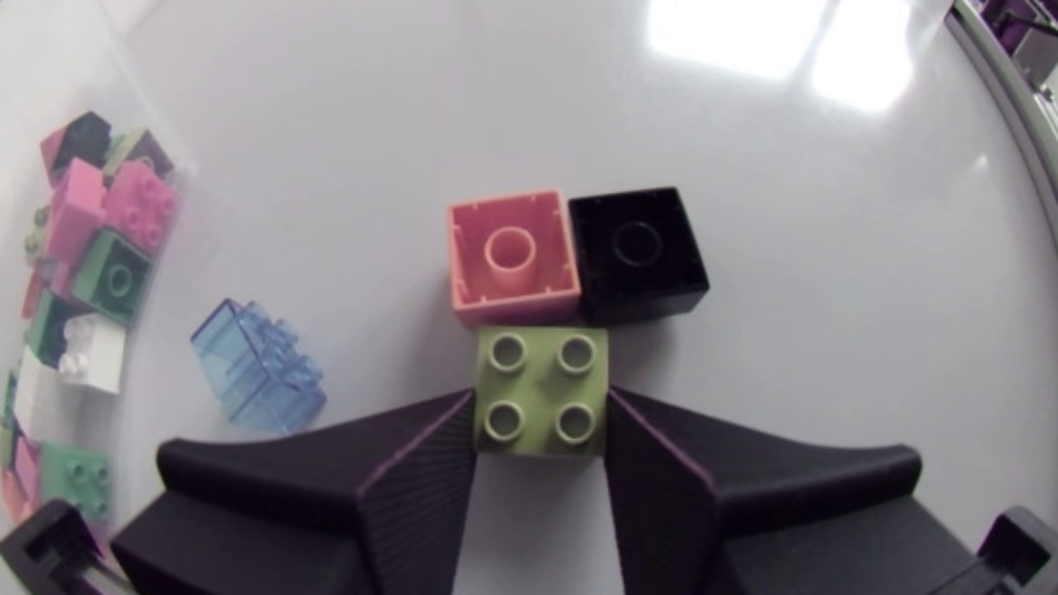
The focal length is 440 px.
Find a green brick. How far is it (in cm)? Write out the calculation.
Position in the image: (541, 389)
Edge pixels: (540, 327), (540, 456)
Span in pixels = 456 - 327 = 129 px
Real span ≈ 3.1 cm
Distance from the camera = focal length · real span / span in pixels = 440 · 3.1 / 129 = 10.6 cm
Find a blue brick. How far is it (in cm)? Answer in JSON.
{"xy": [257, 364], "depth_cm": 9.5}
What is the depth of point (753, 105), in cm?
15.9
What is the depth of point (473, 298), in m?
0.112
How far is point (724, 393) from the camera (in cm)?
11.6
